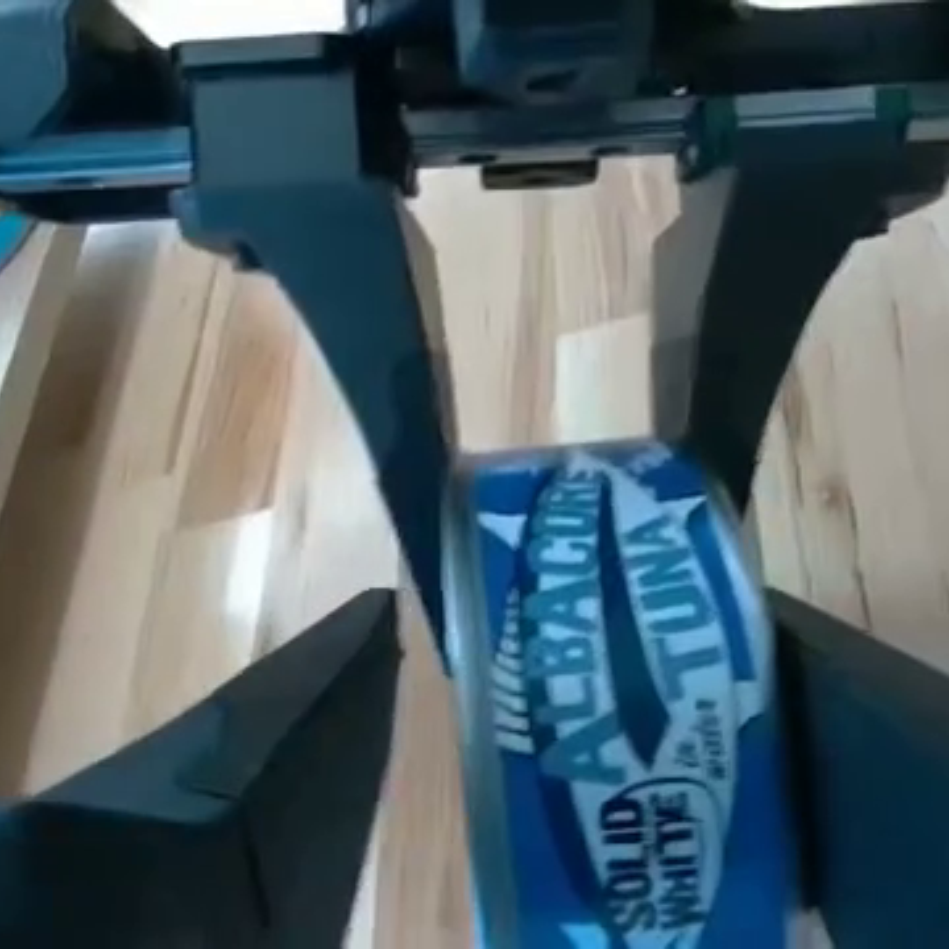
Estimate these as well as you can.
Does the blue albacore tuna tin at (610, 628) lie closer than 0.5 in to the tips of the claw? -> no
